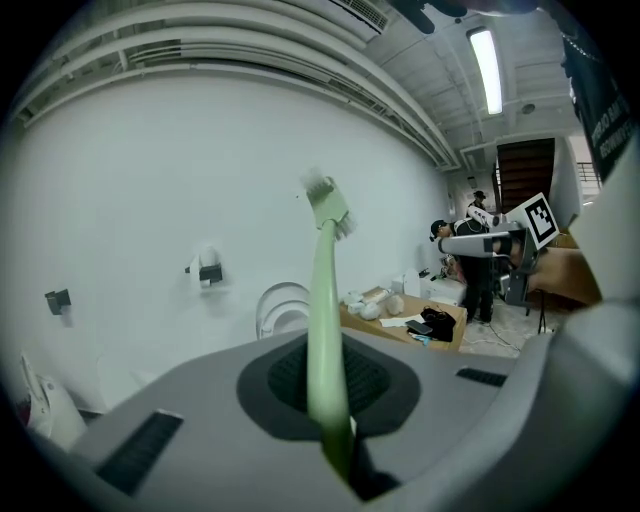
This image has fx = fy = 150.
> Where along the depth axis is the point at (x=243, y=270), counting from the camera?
Roughly 79.3 cm.
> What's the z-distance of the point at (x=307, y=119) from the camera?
Its depth is about 94.7 cm.
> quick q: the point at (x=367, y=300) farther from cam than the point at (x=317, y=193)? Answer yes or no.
yes
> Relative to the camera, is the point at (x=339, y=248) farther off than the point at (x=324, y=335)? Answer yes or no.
yes
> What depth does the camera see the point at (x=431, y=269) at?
Approximately 218.7 cm.
